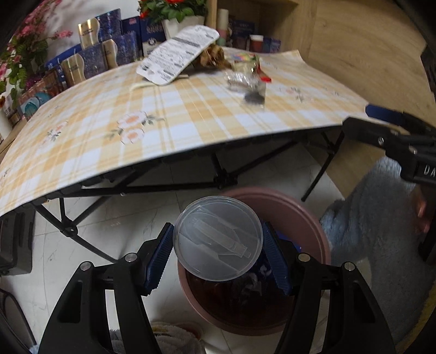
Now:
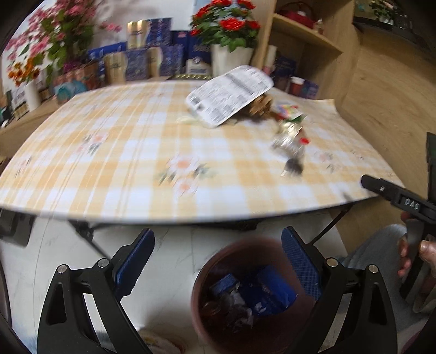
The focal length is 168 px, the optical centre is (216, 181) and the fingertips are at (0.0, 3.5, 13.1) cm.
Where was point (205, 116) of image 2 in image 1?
[156, 77]
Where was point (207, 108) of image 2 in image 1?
[157, 71]
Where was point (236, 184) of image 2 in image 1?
[186, 122]
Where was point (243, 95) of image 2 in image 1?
[190, 50]
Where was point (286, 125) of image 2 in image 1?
[240, 65]
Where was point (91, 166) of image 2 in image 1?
[52, 151]
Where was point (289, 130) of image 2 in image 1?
[244, 68]
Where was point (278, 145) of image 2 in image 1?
[231, 81]
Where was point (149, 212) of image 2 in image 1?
[97, 168]
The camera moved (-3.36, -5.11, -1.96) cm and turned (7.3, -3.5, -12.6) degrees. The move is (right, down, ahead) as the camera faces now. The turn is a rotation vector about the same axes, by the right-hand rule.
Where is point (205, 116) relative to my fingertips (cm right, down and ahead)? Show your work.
Same point in image 1: (156, 77)
Lens distortion: too large to triangulate
Depth ≈ 30.1 cm
Right of the camera ≈ -2.1 cm
Down from the camera ≈ -12.2 cm
Offset = (right, down, depth) - fingertips = (-2.1, -12.2, 30.1) - (0.0, 3.5, 13.1) = (-2.1, -15.7, 17.0) cm
Would the fingertips close on that exact spot? no
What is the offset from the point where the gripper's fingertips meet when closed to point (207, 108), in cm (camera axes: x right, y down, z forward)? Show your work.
Same point in image 1: (157, 71)
Lens distortion: too large to triangulate
Depth ≈ 30.4 cm
Right of the camera ≈ -1.8 cm
Down from the camera ≈ -14.0 cm
Offset = (right, down, depth) - fingertips = (-1.8, -14.0, 30.4) - (0.0, 3.5, 13.1) = (-1.8, -17.5, 17.3) cm
Would the fingertips close on that exact spot? no
